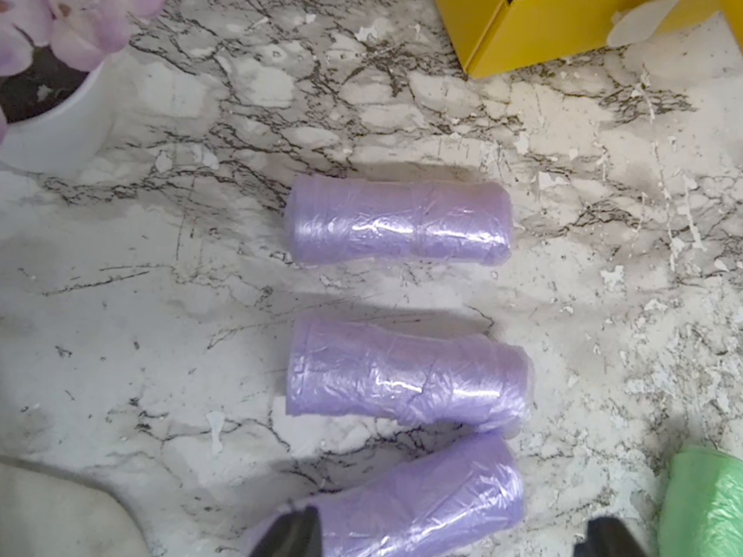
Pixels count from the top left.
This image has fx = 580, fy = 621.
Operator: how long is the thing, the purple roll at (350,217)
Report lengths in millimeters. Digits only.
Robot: 100
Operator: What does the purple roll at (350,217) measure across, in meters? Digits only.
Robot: 0.031
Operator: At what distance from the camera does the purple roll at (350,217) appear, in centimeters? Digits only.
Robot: 24.7
